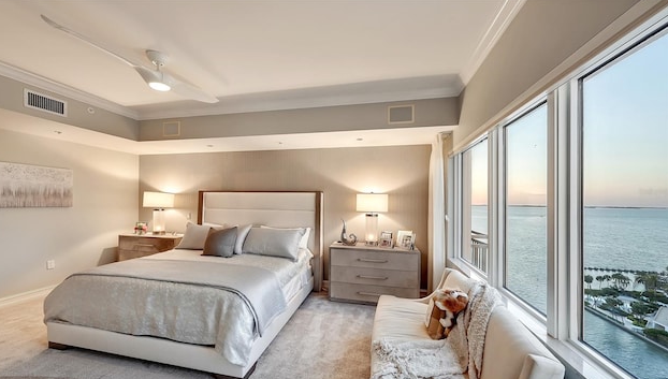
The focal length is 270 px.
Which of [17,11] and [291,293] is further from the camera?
[291,293]

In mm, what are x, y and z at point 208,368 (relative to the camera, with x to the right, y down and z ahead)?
(-936, 1342, 1983)

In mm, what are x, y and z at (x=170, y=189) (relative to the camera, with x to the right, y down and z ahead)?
(-2913, 1, 4734)

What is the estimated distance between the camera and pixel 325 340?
2.56 metres

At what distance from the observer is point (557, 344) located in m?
1.33

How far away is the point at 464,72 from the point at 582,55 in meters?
1.64

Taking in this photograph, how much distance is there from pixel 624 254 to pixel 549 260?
33 cm

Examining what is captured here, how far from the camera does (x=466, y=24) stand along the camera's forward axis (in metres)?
1.93

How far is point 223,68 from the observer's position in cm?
258

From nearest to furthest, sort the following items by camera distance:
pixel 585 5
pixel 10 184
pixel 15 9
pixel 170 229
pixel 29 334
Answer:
pixel 585 5, pixel 15 9, pixel 29 334, pixel 10 184, pixel 170 229

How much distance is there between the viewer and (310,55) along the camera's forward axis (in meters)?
2.34

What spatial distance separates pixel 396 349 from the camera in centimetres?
166

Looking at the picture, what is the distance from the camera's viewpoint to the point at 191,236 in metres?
3.66

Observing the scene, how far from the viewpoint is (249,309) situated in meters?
2.05

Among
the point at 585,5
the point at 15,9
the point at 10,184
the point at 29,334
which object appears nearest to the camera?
the point at 585,5

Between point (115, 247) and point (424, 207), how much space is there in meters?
5.10

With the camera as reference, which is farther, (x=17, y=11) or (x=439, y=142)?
(x=439, y=142)

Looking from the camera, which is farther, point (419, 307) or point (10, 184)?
point (10, 184)

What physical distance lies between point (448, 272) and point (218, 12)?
274 centimetres

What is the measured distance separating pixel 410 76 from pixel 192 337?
3.04 m

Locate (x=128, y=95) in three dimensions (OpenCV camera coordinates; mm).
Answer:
(-2504, -1149, 3245)

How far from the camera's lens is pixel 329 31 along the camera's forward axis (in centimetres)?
201

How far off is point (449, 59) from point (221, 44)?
1965mm
